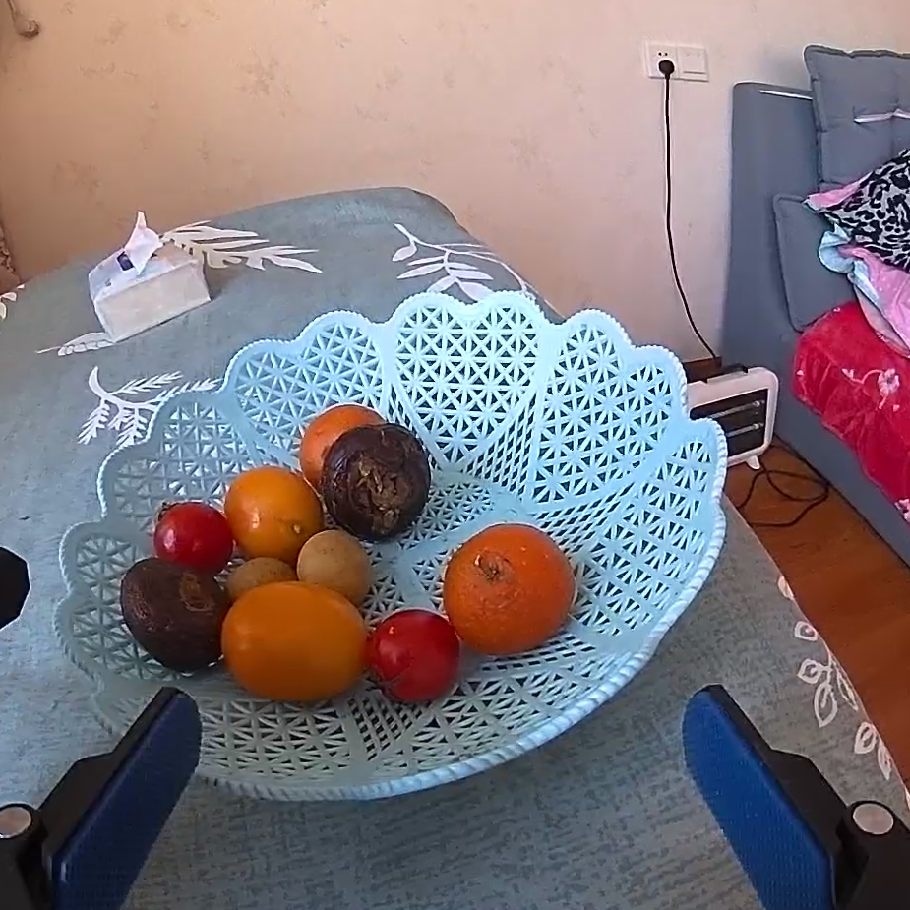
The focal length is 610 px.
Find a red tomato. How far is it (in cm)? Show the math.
Pixel: (412, 650)
Opposite edges: (367, 655), (459, 655)
Span in pixels = 459 - 367 = 92 px
True span: about 2.6 cm
Distance from the camera = focal length * true span / span in pixels = 610 * 2.6 / 92 = 17.2 cm
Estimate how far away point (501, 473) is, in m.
0.240
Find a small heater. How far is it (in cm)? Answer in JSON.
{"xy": [740, 396], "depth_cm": 120.1}
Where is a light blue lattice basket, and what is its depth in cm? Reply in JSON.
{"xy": [560, 428], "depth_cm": 22.8}
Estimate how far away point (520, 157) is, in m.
1.136
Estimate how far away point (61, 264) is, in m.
1.035
